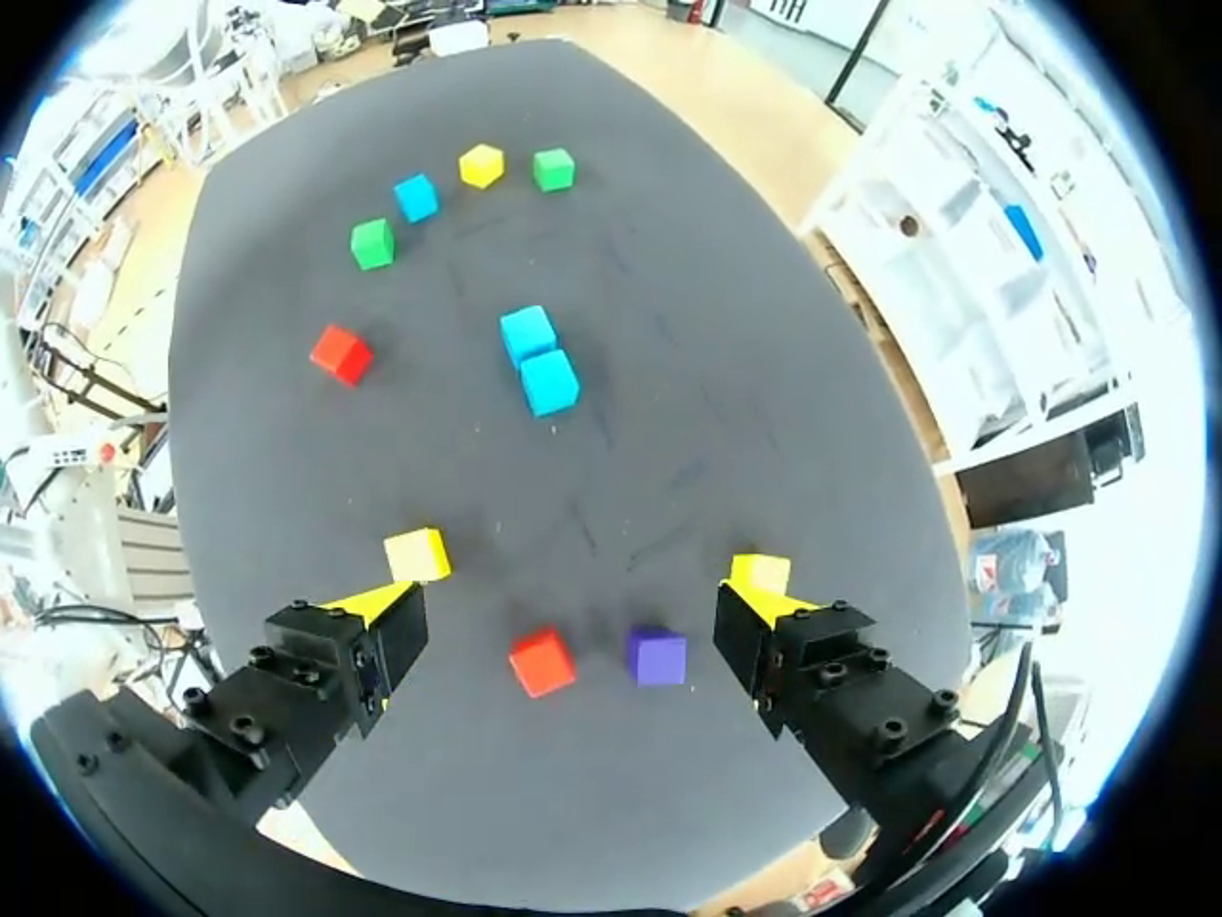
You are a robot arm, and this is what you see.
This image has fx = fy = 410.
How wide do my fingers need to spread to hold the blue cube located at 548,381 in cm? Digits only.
3.2
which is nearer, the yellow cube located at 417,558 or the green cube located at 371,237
yellow cube
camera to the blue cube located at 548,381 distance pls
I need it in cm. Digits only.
25.1
